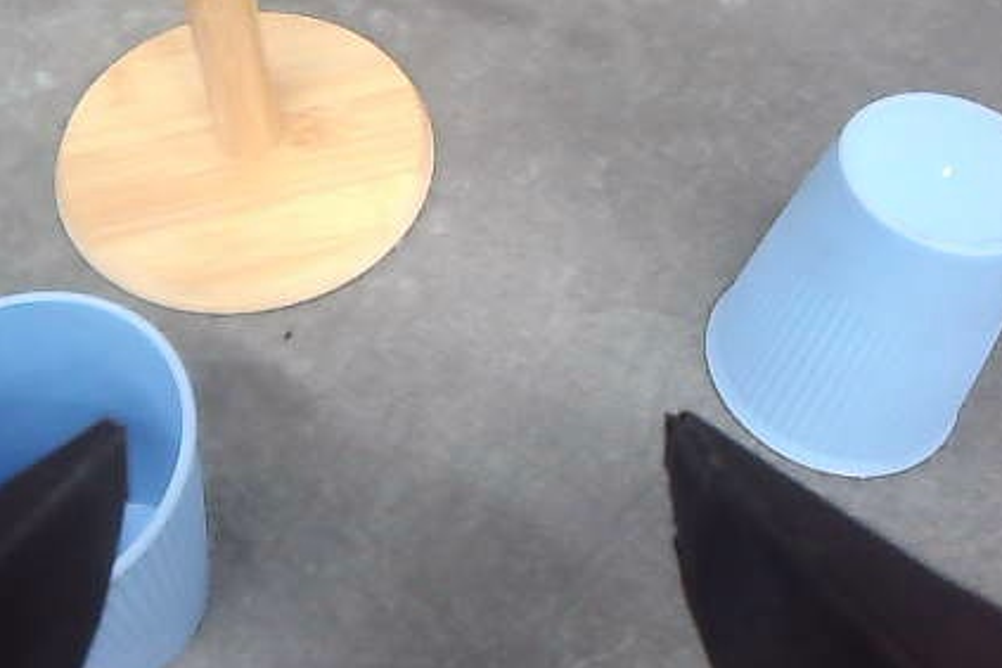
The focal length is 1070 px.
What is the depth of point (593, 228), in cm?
41.5
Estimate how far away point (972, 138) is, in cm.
29.8
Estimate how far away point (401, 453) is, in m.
0.36
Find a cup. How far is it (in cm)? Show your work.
Pixel: (851, 339)
Opposite edges: (788, 455), (968, 103)
Apparent size = sqrt((968 - 788)**2 + (455 - 103)**2) = 395 px
Real size ~ 12.6 cm
Distance from the camera = focal length * real size / apparent size = 1070 * 12.6 / 395 = 34.1 cm
